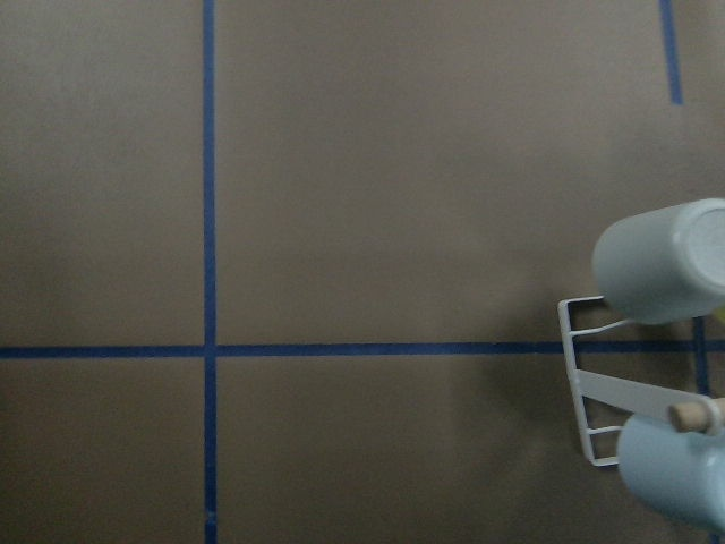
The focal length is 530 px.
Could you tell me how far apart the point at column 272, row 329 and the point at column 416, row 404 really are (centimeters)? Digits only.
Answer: 13.3
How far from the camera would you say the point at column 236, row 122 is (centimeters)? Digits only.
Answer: 45.2
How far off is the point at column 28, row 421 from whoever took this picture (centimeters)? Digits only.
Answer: 43.4
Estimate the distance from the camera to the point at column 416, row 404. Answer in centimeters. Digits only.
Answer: 43.0
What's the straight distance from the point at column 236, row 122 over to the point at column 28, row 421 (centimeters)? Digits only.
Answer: 30.3
